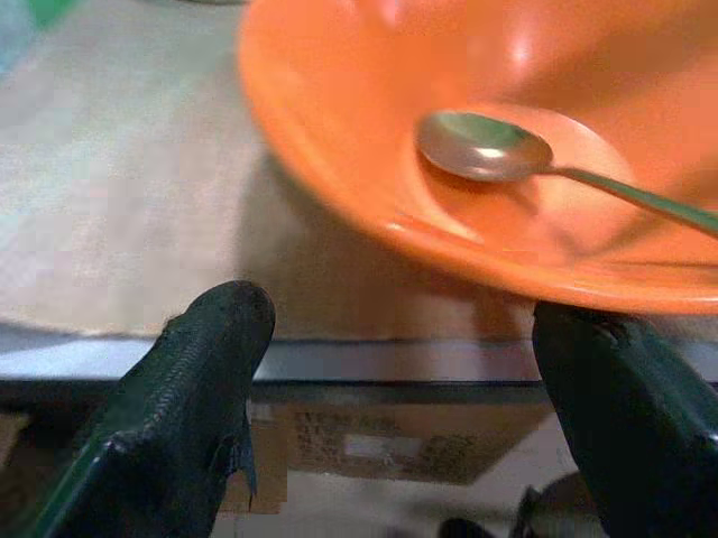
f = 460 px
<question>From where this photo was taken, how far away is point (574,340)?</question>
<answer>Approx. 0.082 meters</answer>
<question>Hey, which is nearer the camera, point (294,429) or point (279,283)?</question>
<answer>Point (279,283)</answer>
<question>Please tell me the depth of point (571,175) as seen from the camera.</question>
<answer>Approx. 0.145 meters</answer>
<question>At what distance from the camera does point (100,234) appear?</question>
<answer>Approx. 0.143 meters</answer>
<question>How far off is point (574,340) from point (323,445)?</question>
<answer>Approx. 0.590 meters</answer>
<question>What's the depth of point (323,445) in this frame?</question>
<answer>Approx. 0.619 meters</answer>
<question>Tell me how far into the scene point (477,358) sits, measured from the camera.</question>
<answer>Approx. 0.124 meters</answer>
